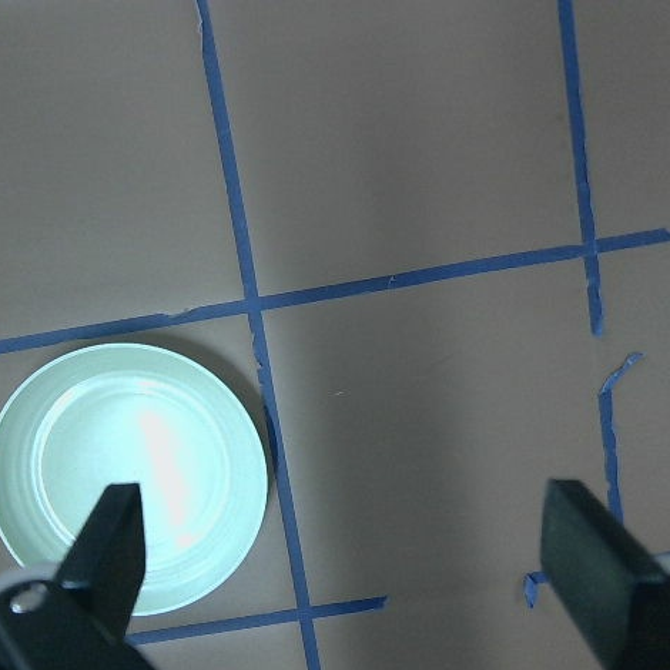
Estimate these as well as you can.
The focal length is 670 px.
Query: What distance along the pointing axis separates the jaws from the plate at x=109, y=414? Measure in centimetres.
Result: 30.7
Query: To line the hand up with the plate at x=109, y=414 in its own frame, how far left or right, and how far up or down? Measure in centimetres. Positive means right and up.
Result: [-15.1, -8.0]
